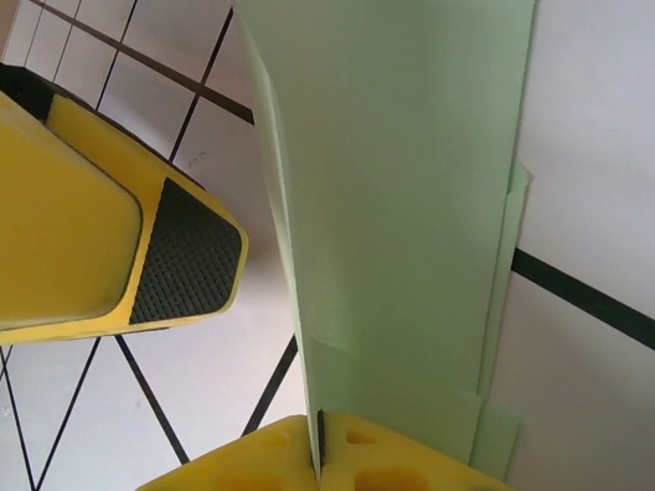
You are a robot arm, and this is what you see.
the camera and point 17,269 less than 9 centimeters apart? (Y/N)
Y

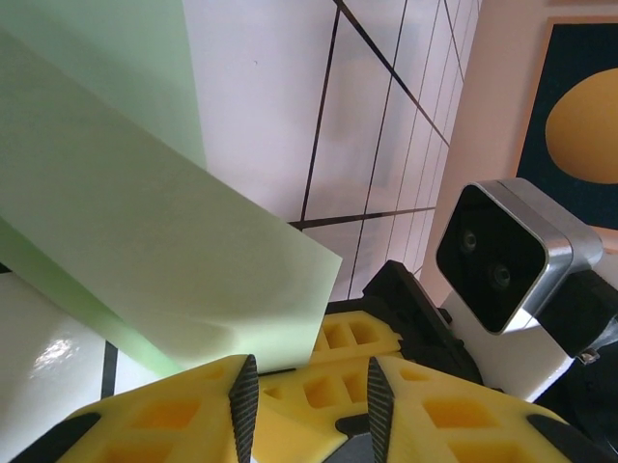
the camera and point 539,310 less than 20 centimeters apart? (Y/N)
Y

